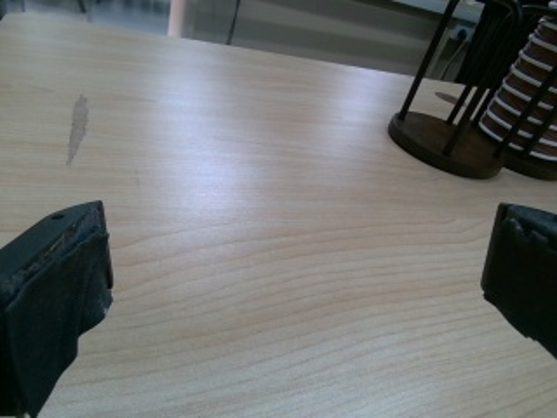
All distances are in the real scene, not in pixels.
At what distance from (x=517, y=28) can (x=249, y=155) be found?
0.208 meters

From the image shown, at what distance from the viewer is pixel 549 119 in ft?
1.144

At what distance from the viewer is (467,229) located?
0.860 feet

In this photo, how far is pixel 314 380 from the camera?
14.0 centimetres

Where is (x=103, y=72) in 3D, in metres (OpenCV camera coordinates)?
(-0.148, -0.116, 0.312)

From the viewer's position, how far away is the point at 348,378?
145 mm

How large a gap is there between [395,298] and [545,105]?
277 millimetres

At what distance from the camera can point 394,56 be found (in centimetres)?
181.8

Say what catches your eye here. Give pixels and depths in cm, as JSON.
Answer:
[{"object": "empty holder", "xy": [446, 145], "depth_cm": 32.5}]

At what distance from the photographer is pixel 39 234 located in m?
0.066

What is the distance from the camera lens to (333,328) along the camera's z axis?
16.2cm

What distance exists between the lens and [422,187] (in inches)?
11.57

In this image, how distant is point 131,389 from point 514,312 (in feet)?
0.365

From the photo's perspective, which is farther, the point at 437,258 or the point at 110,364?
the point at 437,258

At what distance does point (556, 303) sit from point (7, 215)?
196 millimetres

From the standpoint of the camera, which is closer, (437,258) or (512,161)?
(437,258)

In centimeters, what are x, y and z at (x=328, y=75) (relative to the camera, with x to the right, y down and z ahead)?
(6.2, -16.9, 48.2)

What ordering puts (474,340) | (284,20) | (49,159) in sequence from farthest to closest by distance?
(284,20), (49,159), (474,340)
